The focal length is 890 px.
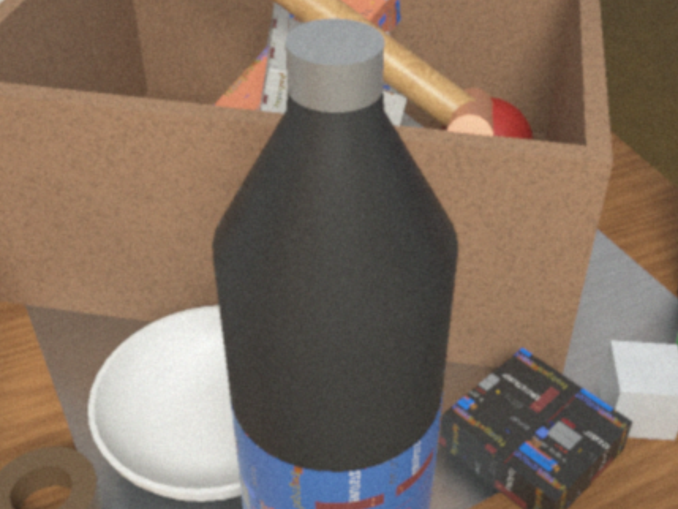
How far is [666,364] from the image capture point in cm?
52.7

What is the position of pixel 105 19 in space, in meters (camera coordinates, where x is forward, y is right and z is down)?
(0.731, -0.191, -0.192)

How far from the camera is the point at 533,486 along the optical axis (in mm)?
480

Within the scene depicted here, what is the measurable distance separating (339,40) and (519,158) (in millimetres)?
227

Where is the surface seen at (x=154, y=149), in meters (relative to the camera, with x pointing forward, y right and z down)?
(0.516, -0.106, -0.061)

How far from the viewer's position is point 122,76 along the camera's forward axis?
2.557ft

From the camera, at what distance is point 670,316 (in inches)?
24.19

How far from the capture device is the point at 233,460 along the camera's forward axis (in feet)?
1.714

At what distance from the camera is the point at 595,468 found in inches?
19.66

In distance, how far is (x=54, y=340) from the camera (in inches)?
23.68

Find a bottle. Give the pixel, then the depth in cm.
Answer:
(335, 337), 28.8 cm

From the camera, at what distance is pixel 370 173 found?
0.907 ft
